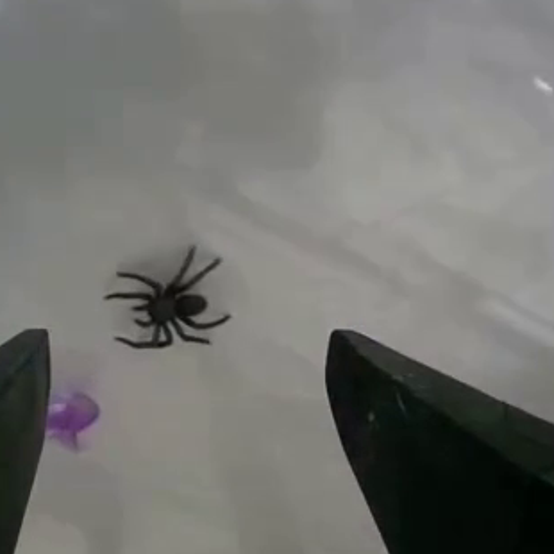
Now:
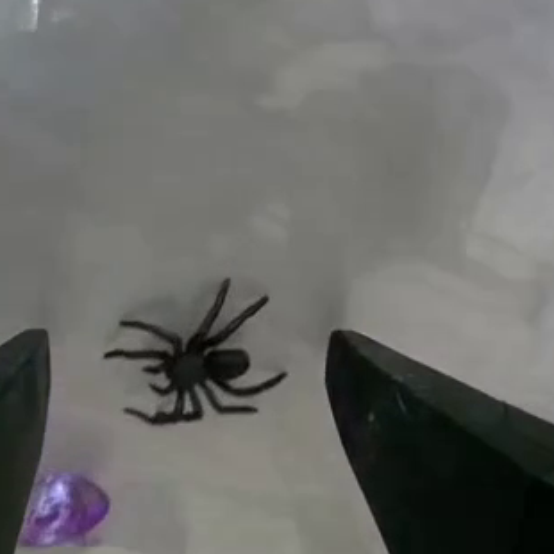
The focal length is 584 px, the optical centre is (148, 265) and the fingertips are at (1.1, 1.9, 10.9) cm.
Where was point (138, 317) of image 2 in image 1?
[130, 269]
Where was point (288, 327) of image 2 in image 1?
[234, 281]
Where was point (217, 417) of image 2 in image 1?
[182, 344]
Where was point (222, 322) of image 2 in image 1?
[190, 275]
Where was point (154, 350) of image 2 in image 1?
[142, 292]
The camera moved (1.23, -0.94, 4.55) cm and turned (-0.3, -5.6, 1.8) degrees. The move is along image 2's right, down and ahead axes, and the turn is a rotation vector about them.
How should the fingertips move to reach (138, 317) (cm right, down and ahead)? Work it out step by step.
In image 1: (130, 269)
Lens distortion: small
Corrected for the turn = (130, 269) rotated by (0.3, 5.6, -1.8) degrees = (187, 266)
Parallax in y = 266 - 317 = -51 px
Pixels from centre = 266 - 265 = 1 px
Depth = (focal length · move down - pixels from centre · move ahead) / parallax = (584 · (-0.94) - 1 · 4.55) / (-51) = (-548.96 - 4.55) / (-51) = -553.51 / (-51) = 10.9 cm
Right of the camera = (x - centre x) · depth / focal length = (138 - 148) · 10.9 / 584 = -0.2 cm
Down from the camera = (y - centre y) · depth / focal length = (317 - 265) · 10.9 / 584 = 1.0 cm
Offset = (right, down, depth) - fingertips = (-0.2, 1.0, 10.9) - (1.1, 1.9, 10.9) = (-1.3, -0.9, 0.0) cm
Would the fingertips close on that exact spot? yes
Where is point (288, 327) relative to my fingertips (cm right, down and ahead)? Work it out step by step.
In image 1: (234, 281)
Lens distortion: small
Corrected for the turn = (234, 281) rotated by (0.3, 5.6, -1.8) degrees = (294, 275)
Parallax in y = 275 - 327 = -52 px
Pixels from centre = 275 - 265 = 10 px
Depth = (focal length · move down - pixels from centre · move ahead) / parallax = (584 · (-0.94) - 10 · 4.55) / (-52) = (-548.96 - 45.5) / (-52) = -594.46 / (-52) = 11.4 cm
Right of the camera = (x - centre x) · depth / focal length = (288 - 148) · 11.4 / 584 = 2.7 cm
Down from the camera = (y - centre y) · depth / focal length = (327 - 265) · 11.4 / 584 = 1.2 cm
Offset = (right, down, depth) - fingertips = (2.7, 1.2, 11.4) - (1.1, 1.9, 10.9) = (1.6, -0.7, 0.5) cm
Would the fingertips close on that exact spot? maybe
